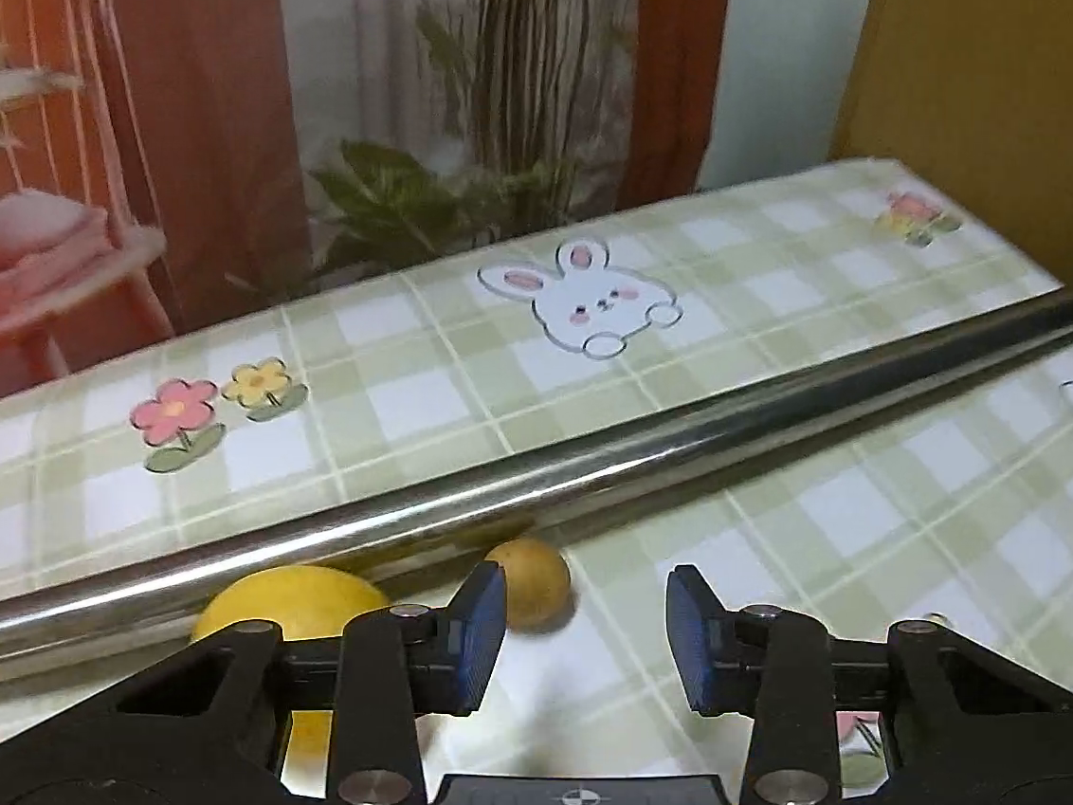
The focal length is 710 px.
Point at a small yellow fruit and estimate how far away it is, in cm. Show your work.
Position in the image: (535, 569)
Opposite edges: (519, 537), (546, 624)
Span in pixels = √((546 − 519)² + (624 − 537)²) = 91 px
Physical span ≈ 2.9 cm
Depth = focal length × physical span ÷ span in pixels = 710 × 2.9 ÷ 91 = 22.6 cm
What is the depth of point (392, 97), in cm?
45.7
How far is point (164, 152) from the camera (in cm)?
38.6
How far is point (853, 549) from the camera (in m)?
0.25
